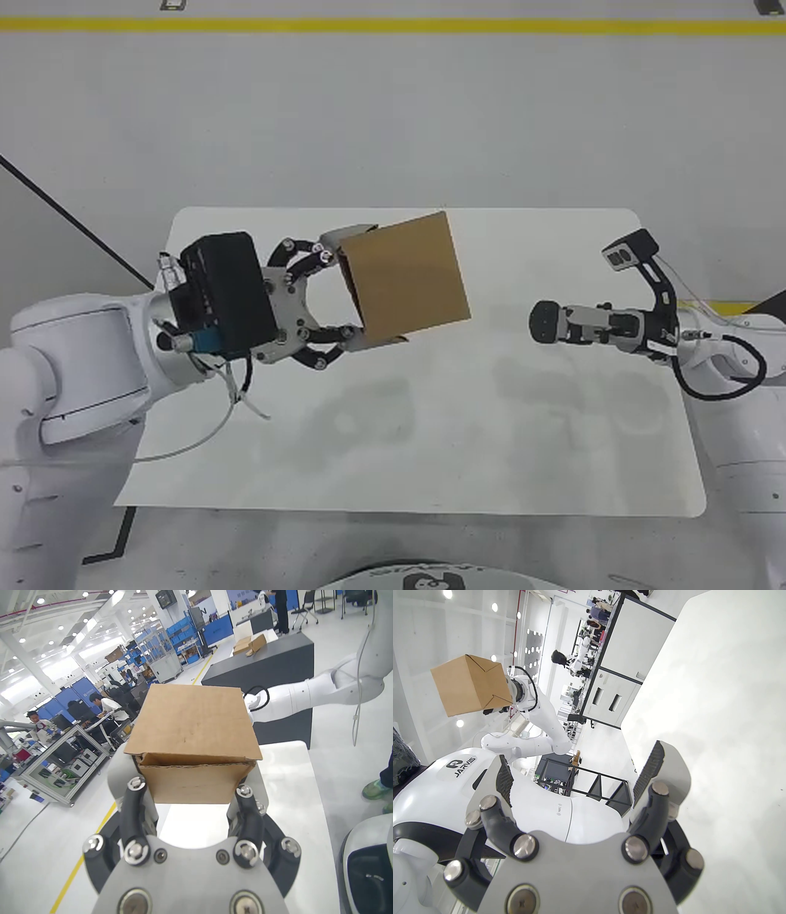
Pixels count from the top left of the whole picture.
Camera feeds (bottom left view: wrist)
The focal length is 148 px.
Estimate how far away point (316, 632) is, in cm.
319.7
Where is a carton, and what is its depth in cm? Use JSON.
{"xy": [190, 733], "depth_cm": 9.8}
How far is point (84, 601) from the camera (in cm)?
454.8
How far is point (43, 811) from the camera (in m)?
2.89
